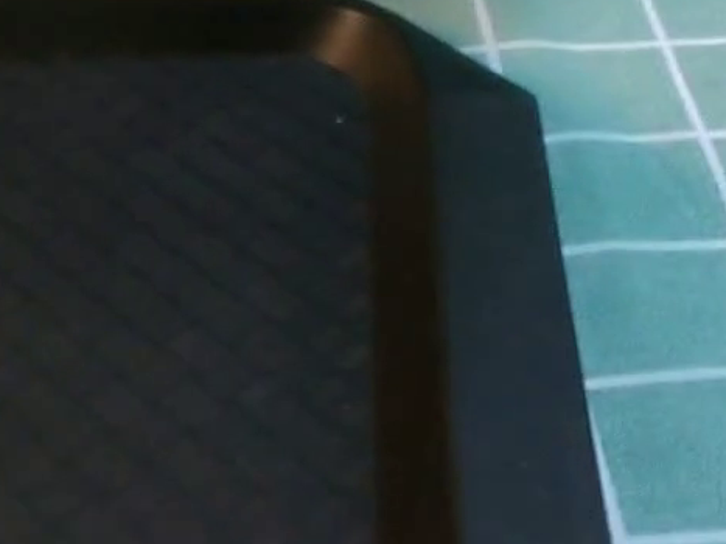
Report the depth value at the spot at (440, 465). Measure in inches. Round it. The depth is 10 inches.
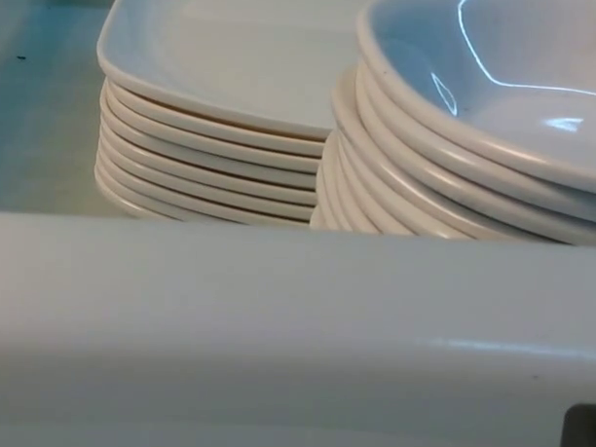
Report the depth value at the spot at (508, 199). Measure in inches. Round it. The depth is 7 inches.
